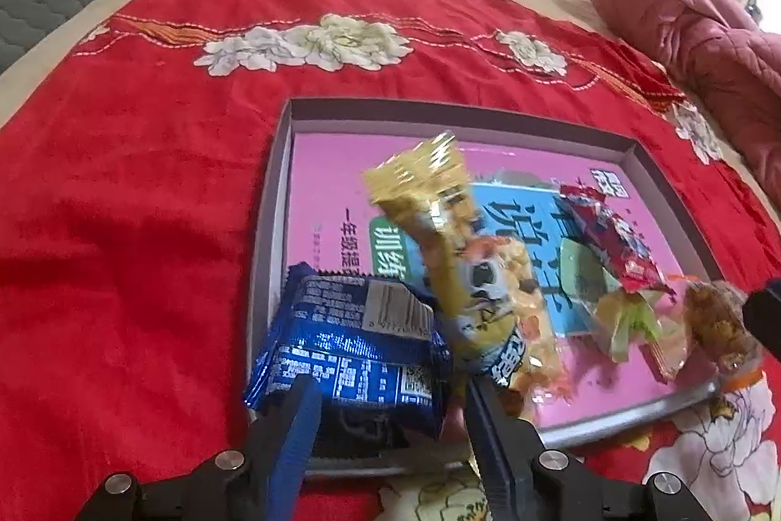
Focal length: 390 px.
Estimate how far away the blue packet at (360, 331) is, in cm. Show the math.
Physical size ≈ 5.5 cm
Edges: (341, 418), (373, 277)
Size in the image = √((373 - 341)² + (418 - 277)²) = 145 px
Depth = focal length · physical size / size in the image = 390 · 5.5 / 145 = 14.8 cm
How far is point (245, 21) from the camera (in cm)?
33.8
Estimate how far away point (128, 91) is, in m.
0.249
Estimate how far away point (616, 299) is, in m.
0.185
